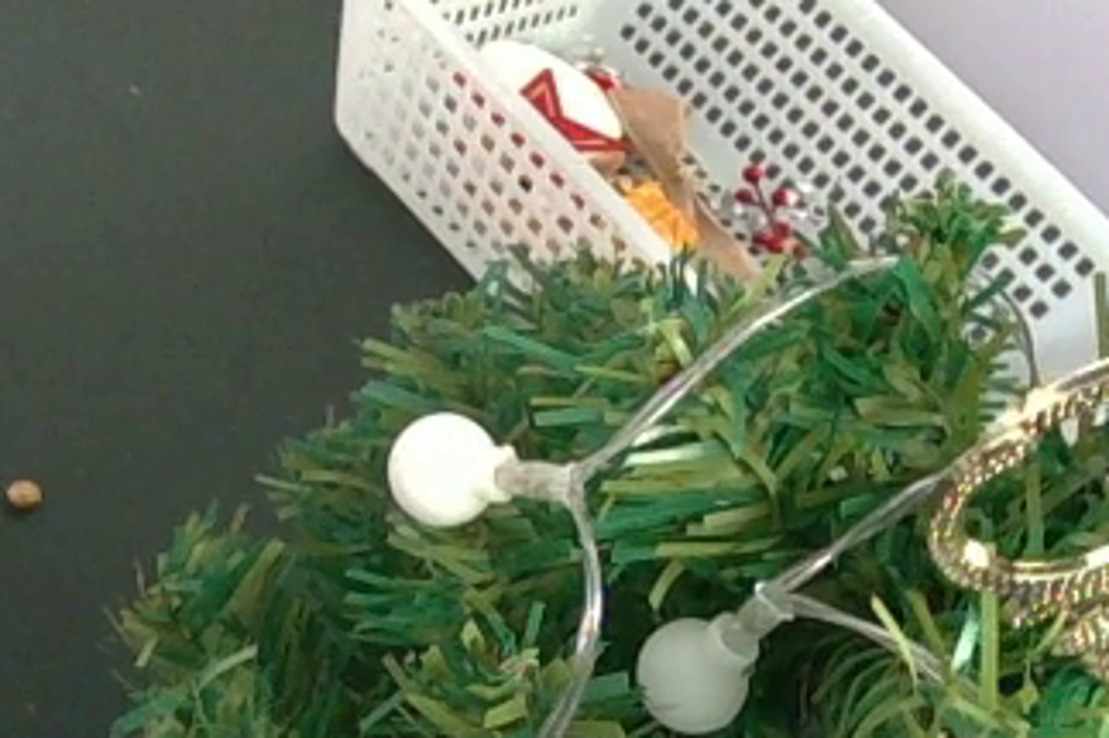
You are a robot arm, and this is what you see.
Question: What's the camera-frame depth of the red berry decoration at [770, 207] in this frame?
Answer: around 0.646 meters

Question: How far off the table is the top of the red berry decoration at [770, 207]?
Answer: around 0.031 meters

